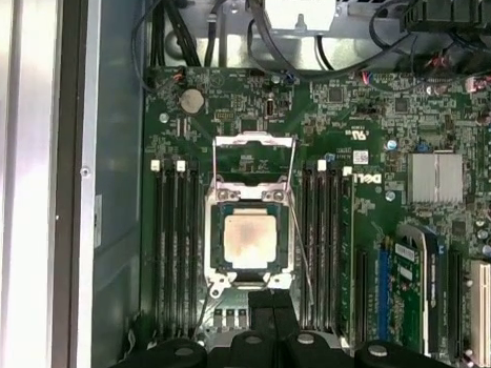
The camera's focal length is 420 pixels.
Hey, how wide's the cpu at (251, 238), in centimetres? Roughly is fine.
4 centimetres

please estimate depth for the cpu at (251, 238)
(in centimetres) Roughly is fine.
34 centimetres

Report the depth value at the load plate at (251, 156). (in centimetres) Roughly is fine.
36 centimetres

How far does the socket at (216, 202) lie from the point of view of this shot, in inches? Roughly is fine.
14 inches

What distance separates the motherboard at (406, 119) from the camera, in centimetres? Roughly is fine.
36 centimetres

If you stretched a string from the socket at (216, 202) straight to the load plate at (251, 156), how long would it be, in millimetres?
49 millimetres

